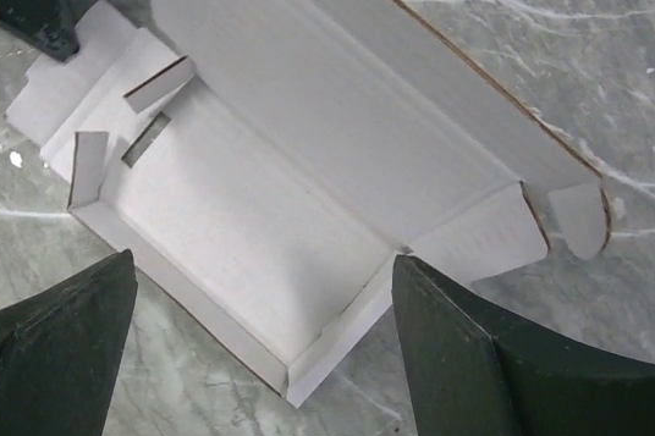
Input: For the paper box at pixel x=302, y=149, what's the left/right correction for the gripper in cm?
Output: Right by 1.3cm.
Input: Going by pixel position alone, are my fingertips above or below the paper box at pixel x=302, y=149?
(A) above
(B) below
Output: (B) below
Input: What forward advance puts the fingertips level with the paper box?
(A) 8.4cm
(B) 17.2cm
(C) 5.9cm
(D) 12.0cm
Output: (A) 8.4cm
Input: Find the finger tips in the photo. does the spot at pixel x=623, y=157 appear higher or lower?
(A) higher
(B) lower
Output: (A) higher
